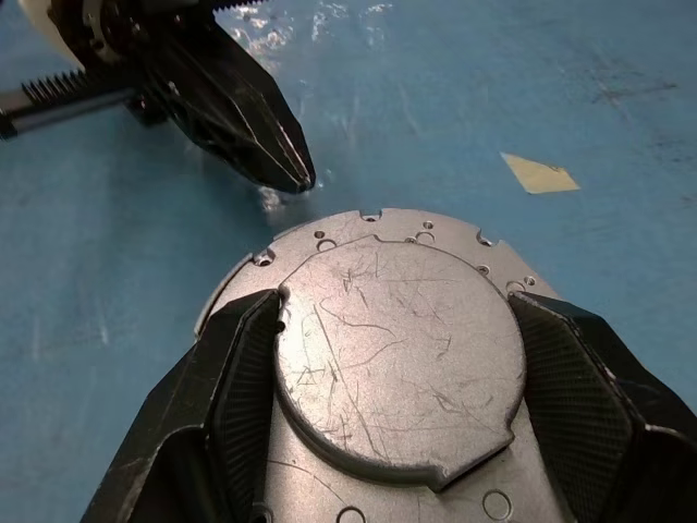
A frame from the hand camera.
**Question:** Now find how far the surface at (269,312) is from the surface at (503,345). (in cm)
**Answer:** roughly 5.0 centimeters

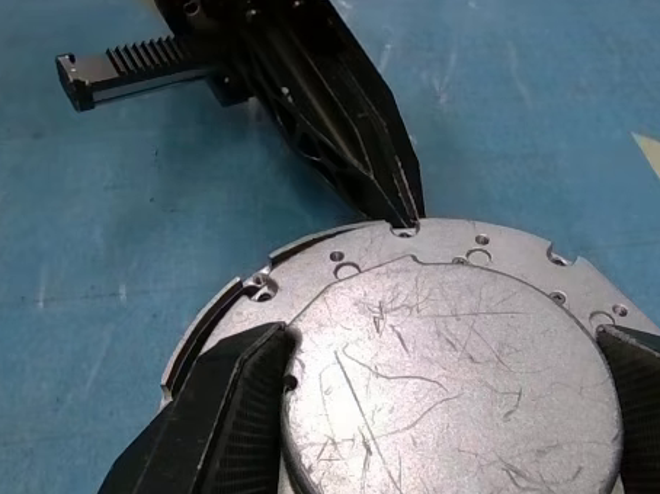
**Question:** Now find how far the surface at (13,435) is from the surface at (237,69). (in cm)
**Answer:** roughly 11.6 centimeters

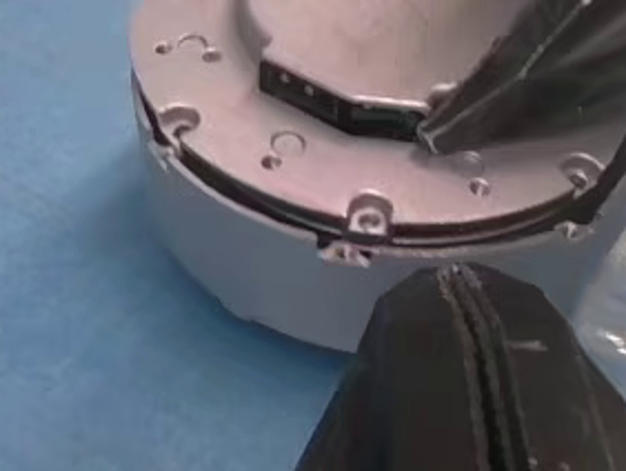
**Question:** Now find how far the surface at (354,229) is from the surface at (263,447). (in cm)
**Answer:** roughly 3.6 centimeters

